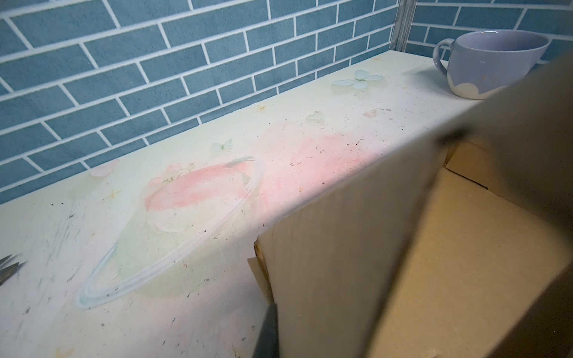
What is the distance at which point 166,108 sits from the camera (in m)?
0.44

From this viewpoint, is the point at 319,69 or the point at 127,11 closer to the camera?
the point at 127,11

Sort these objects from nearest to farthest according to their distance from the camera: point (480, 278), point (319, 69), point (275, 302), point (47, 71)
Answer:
1. point (275, 302)
2. point (480, 278)
3. point (47, 71)
4. point (319, 69)

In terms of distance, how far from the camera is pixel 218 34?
0.41 meters

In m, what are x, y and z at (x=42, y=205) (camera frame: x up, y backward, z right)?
(-0.015, -0.345, -0.407)

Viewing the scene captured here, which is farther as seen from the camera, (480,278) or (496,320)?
(480,278)

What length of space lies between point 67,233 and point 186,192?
176 mm

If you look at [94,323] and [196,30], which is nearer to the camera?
[94,323]

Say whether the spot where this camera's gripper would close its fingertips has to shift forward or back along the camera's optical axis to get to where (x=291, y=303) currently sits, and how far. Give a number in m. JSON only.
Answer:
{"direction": "back", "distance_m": 0.018}

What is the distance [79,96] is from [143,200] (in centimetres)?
23.2

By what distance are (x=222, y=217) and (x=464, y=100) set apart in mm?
476

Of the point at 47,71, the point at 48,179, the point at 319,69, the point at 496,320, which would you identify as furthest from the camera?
the point at 319,69

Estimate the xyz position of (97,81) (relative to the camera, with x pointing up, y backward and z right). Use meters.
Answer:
(0.193, -0.362, -0.327)

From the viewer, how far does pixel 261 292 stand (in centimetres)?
20.1

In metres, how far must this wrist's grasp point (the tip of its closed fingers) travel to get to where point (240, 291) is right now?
0.12

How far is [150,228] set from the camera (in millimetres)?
277

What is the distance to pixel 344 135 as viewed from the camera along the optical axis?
0.35 meters

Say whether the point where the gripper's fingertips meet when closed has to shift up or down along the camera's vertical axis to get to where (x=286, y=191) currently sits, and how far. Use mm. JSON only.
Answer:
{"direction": "up", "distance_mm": 56}

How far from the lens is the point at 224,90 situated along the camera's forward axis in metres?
0.48

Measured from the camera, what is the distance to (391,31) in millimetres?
617

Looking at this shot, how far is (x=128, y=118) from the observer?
0.42m

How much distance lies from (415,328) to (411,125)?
30.7 centimetres

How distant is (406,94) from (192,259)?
491 millimetres

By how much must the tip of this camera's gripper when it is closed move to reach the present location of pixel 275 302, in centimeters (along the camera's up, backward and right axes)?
(0.7, 0.6, 0.0)

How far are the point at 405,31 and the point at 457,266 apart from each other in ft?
2.33

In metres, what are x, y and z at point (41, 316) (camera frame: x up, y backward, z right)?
(-0.122, -0.217, -0.258)

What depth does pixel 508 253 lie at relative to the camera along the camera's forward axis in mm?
190
